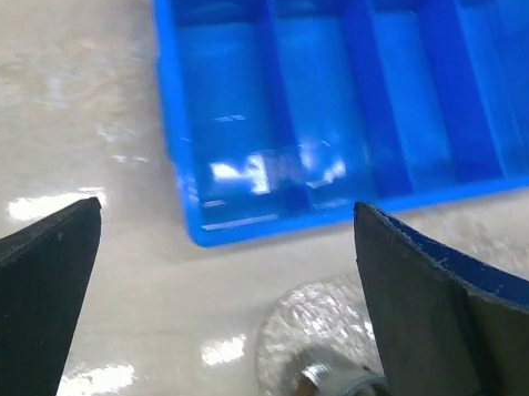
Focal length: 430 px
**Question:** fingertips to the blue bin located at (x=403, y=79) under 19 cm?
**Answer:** Nope

